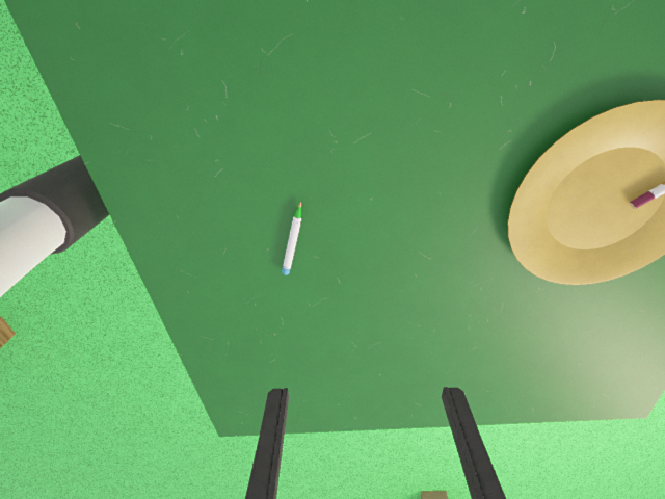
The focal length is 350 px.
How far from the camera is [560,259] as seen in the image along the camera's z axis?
0.451 m

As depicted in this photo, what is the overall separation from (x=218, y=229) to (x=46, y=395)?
2.208m

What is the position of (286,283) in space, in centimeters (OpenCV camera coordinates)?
(-6.5, 4.8, 49.1)

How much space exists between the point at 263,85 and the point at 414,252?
0.268m

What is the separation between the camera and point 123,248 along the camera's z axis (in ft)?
4.580

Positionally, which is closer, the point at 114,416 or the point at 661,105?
the point at 661,105

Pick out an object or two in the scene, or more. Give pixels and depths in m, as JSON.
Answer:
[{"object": "plate", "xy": [591, 200], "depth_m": 0.413}, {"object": "pen", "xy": [292, 240], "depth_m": 0.442}, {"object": "battery", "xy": [647, 197], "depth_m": 0.399}]

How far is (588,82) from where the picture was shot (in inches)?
13.78

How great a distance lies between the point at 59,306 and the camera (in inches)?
61.58

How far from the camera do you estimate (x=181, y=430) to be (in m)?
2.077

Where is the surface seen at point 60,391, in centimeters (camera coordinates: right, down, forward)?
(-147.5, 77.0, 189.3)

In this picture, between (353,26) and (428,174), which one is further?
(428,174)

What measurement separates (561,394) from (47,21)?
86.8 cm

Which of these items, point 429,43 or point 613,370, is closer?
point 429,43

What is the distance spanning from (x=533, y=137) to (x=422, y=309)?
263 mm

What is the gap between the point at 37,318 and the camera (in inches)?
63.28

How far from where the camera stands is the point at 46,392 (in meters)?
1.900

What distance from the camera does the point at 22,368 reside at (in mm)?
1797
